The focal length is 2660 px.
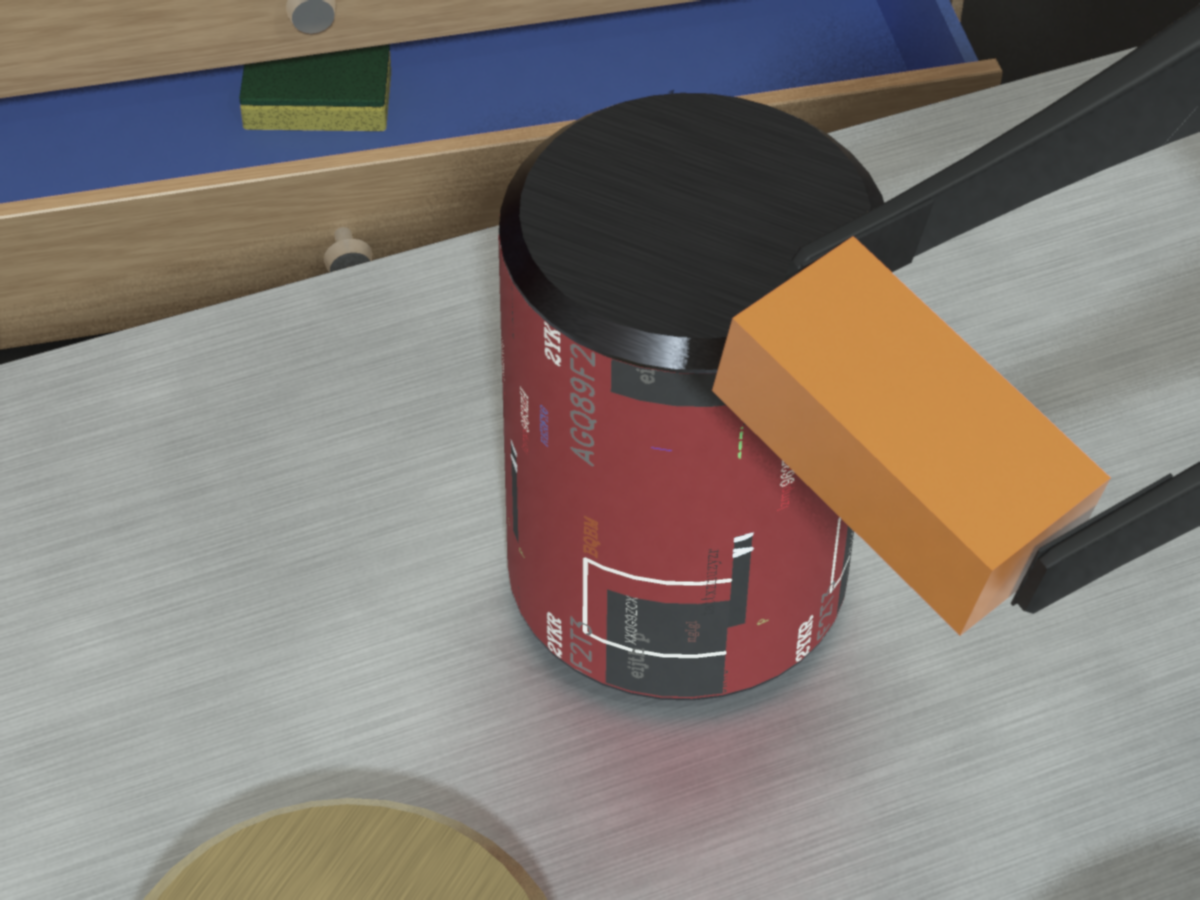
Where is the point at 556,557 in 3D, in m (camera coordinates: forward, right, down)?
(0.535, -0.009, 0.022)

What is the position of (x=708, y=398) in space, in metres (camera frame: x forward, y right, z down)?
(0.482, 0.020, -0.009)

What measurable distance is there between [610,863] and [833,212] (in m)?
0.139

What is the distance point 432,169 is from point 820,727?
3.202ft

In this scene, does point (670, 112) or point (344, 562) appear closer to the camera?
point (670, 112)

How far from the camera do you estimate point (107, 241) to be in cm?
148.2

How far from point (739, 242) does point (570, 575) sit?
3.27 inches

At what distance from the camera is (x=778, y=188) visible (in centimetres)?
50.2

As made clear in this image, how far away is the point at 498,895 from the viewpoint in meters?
0.487

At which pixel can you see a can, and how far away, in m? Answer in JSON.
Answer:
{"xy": [629, 411], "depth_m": 0.488}

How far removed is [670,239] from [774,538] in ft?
0.216

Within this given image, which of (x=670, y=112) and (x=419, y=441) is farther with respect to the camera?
(x=419, y=441)

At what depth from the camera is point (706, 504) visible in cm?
50.5

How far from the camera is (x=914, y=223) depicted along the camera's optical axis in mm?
413

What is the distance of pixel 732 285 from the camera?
19.10 inches

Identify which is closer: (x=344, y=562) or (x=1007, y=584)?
(x=1007, y=584)

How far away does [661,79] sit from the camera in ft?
5.517

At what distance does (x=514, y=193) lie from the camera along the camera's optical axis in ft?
1.650
